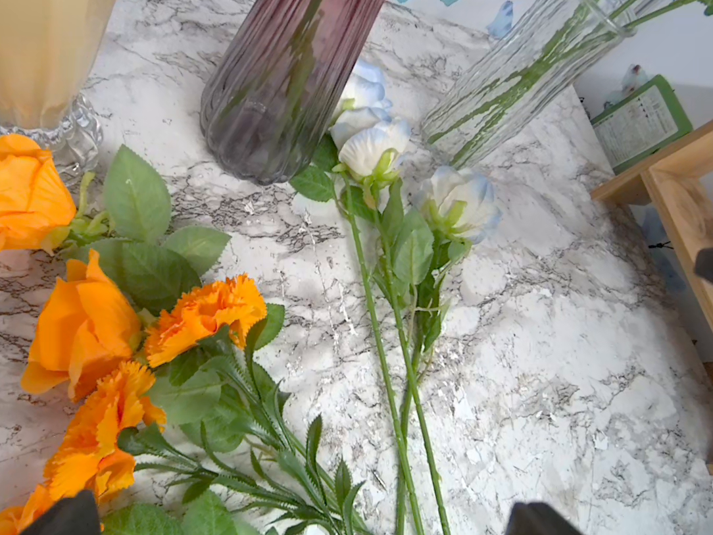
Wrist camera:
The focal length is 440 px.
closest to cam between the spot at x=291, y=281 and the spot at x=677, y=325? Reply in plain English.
It's the spot at x=291, y=281.

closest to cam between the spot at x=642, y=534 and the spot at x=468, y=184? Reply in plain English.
It's the spot at x=468, y=184.

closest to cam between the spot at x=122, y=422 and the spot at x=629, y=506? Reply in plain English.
It's the spot at x=122, y=422.

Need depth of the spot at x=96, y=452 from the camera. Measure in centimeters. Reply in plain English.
Looks like 19.6 cm.

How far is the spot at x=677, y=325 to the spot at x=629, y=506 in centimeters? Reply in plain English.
Around 29.8 cm, point to point.

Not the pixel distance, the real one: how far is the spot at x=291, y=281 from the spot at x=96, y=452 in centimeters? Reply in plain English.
18.8 cm

